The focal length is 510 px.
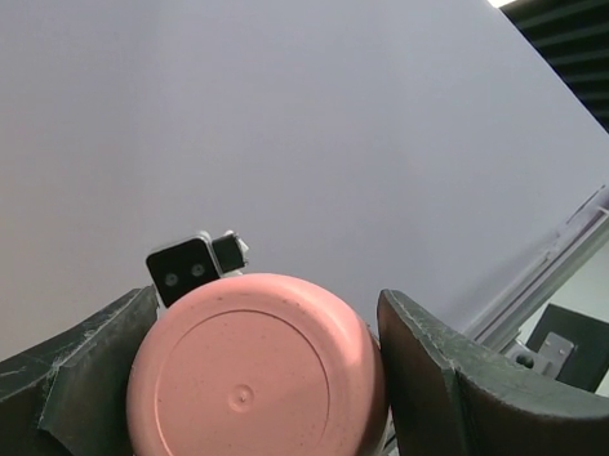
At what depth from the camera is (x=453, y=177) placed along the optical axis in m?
0.737

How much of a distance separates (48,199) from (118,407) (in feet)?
2.297

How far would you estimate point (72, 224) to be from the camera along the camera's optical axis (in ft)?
2.390

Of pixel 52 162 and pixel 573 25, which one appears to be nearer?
pixel 52 162

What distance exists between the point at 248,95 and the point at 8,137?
0.345 m

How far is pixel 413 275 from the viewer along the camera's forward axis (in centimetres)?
76.8

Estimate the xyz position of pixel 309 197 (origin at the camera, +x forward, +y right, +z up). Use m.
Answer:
(0.731, 0.006, 0.043)

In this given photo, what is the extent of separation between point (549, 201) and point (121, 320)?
0.759m

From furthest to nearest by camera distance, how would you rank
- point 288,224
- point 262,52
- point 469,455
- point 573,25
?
1. point 573,25
2. point 288,224
3. point 262,52
4. point 469,455

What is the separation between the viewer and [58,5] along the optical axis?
2.156 ft

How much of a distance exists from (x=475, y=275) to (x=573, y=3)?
2191mm

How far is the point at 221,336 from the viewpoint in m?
0.112

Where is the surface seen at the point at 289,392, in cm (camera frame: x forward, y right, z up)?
(10.7, -0.3, -3.5)

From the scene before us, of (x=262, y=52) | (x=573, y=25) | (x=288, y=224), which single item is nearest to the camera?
(x=262, y=52)

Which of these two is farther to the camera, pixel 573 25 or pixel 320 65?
pixel 573 25

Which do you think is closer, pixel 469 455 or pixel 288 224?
pixel 469 455

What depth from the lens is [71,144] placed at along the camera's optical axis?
0.700 metres

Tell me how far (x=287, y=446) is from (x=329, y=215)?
63.9 centimetres

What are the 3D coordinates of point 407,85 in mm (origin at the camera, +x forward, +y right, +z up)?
(703, 140, 195)

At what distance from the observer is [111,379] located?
105mm

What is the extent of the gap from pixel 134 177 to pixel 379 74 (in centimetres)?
37.1

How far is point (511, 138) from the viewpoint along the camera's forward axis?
72.9 cm

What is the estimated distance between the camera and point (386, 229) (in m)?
0.749
